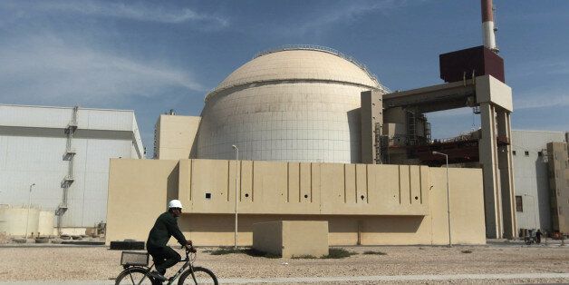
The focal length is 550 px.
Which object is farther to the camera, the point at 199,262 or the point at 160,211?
the point at 160,211

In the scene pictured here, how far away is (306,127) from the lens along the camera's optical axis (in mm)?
70625

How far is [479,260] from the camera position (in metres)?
27.4

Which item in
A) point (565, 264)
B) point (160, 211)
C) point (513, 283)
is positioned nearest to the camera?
point (513, 283)

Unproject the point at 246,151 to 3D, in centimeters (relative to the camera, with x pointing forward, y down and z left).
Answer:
(7131, 111, 486)

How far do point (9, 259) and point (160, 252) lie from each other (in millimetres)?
19769

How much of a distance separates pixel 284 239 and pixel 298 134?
3918 centimetres

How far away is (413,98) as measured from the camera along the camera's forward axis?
73.2 metres

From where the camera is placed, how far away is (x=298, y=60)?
7700cm

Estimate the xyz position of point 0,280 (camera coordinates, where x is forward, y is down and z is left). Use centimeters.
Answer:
(1764, 442, 908)

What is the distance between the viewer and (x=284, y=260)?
96.4 feet

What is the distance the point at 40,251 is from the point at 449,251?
26699 millimetres

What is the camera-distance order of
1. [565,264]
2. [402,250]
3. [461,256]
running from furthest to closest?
[402,250], [461,256], [565,264]

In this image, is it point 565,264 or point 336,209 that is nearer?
point 565,264

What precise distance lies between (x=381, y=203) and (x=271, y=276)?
36392 millimetres

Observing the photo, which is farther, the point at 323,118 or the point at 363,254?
the point at 323,118

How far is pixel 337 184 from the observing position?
53594 mm

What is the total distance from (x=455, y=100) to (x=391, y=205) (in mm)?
24436

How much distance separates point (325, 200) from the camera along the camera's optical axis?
53.1 meters

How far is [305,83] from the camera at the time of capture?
73.3 m

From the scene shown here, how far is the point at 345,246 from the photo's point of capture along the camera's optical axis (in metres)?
49.3

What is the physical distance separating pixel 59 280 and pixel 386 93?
215 ft

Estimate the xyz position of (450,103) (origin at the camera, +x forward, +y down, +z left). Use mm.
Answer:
(73438, -5245, -22124)
